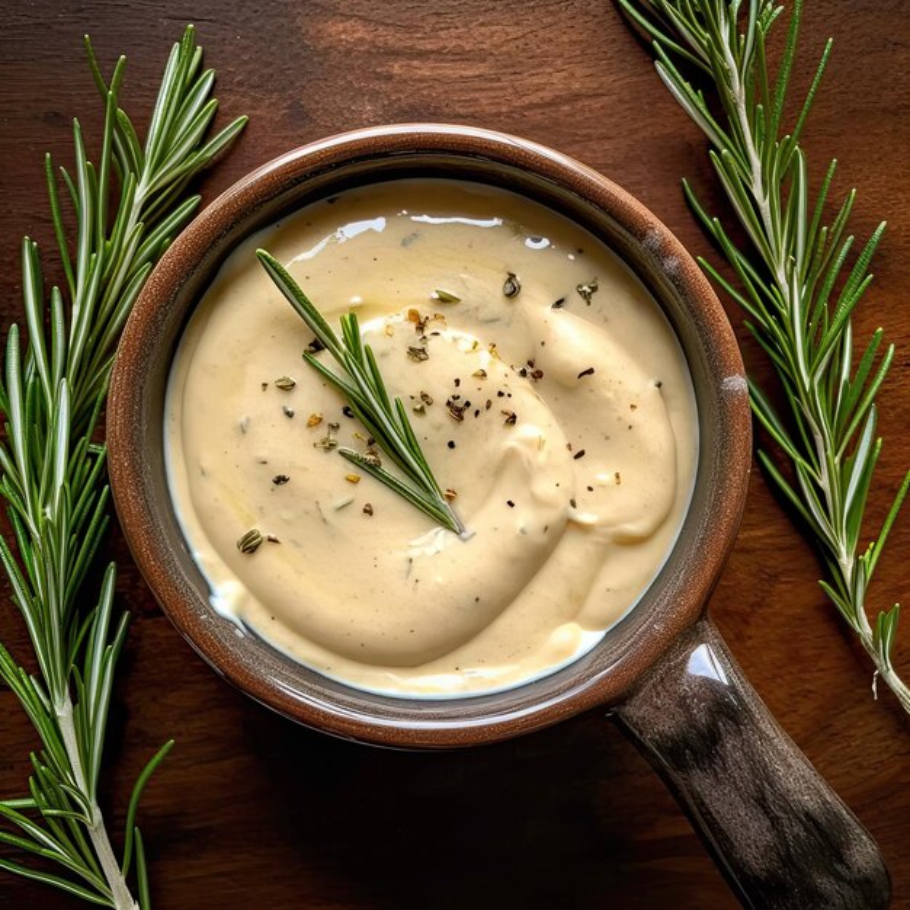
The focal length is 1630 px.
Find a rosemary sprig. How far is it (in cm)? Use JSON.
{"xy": [369, 404], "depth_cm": 28.0}
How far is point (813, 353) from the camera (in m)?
0.316
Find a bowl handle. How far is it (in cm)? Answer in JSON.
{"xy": [749, 784], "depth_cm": 27.5}
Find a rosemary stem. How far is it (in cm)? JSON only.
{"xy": [801, 388], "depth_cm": 30.8}
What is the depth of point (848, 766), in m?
0.322
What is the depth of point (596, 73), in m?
0.316
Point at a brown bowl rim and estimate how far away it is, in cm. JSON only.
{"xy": [496, 154], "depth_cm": 28.3}
